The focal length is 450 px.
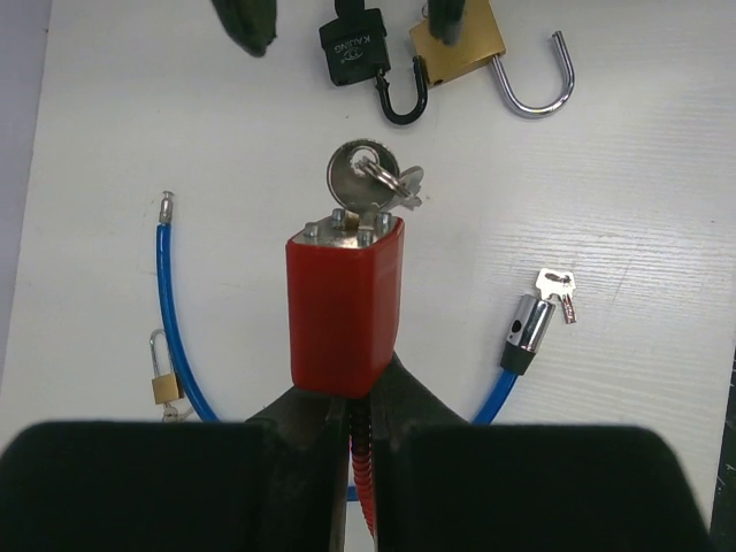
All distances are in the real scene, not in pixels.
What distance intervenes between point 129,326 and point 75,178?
0.178 m

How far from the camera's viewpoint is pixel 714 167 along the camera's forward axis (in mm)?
325

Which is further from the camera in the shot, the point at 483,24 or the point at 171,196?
the point at 171,196

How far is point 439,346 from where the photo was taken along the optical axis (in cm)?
37.5

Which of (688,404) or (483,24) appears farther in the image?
(483,24)

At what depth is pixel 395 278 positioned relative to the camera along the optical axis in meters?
0.097

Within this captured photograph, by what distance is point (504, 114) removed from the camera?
0.366 meters

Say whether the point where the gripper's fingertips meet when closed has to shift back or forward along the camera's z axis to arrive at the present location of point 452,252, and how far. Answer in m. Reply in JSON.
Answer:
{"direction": "forward", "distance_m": 0.225}

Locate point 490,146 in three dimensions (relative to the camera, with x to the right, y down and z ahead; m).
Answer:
(0.100, -0.113, 0.369)

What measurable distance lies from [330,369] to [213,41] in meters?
0.466

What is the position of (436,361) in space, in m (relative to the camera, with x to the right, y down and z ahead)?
(0.056, 0.066, 0.375)

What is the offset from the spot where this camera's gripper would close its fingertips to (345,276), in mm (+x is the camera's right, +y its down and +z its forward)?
(-1, -20, -69)

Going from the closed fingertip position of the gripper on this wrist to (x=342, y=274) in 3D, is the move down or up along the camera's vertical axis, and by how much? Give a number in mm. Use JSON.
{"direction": "up", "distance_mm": 20}

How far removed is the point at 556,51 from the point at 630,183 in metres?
0.123

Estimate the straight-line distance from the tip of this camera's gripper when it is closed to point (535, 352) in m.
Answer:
0.232

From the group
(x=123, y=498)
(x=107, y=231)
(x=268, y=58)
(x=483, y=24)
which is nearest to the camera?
(x=123, y=498)

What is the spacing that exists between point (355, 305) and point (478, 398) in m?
0.310

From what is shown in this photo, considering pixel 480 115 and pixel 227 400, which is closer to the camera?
pixel 480 115

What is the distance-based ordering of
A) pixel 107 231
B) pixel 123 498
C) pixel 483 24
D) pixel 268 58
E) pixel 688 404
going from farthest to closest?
pixel 107 231 → pixel 268 58 → pixel 483 24 → pixel 688 404 → pixel 123 498

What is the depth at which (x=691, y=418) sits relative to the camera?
0.325 m

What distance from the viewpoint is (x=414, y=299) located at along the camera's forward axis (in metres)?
0.382

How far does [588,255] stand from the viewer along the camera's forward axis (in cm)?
34.6

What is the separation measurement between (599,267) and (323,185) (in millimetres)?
242

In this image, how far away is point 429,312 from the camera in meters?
0.378

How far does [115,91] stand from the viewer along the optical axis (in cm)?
47.6

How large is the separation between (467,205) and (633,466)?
13.95 inches

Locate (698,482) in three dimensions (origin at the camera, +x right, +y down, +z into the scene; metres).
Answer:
(0.240, 0.146, 0.322)
